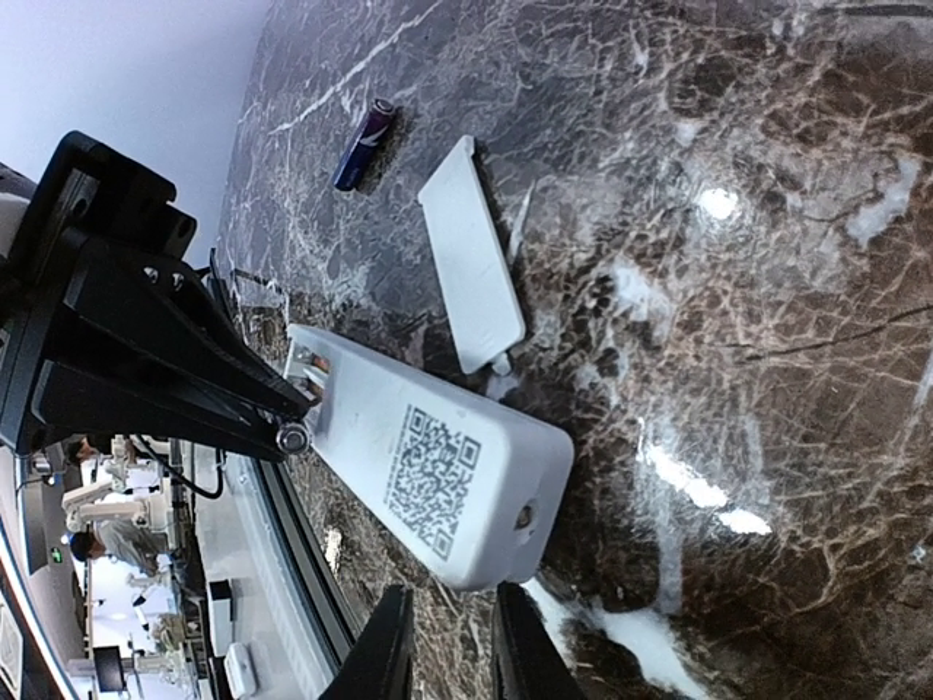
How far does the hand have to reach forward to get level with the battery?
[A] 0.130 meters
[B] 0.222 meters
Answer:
A
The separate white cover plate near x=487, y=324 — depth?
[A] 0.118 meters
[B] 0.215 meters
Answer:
A
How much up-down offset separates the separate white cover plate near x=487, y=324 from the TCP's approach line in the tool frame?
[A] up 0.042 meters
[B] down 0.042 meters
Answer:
A
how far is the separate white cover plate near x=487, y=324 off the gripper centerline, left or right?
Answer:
right 0.008 meters
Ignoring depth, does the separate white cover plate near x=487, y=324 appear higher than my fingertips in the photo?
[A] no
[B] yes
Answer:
B
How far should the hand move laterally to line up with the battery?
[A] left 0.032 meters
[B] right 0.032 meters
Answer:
A
